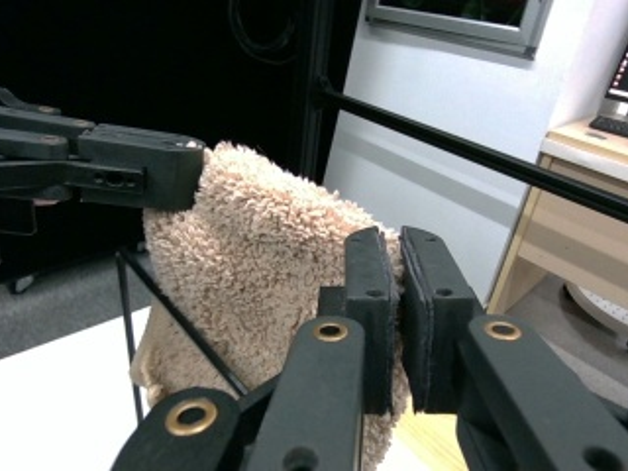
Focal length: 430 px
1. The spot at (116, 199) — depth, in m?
0.159
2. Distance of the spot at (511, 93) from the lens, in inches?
46.9
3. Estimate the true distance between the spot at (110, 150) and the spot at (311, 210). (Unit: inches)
2.9
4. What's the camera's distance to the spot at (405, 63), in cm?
142.6
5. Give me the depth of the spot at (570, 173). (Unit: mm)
1140
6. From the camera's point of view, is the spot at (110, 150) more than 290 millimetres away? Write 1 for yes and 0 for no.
0
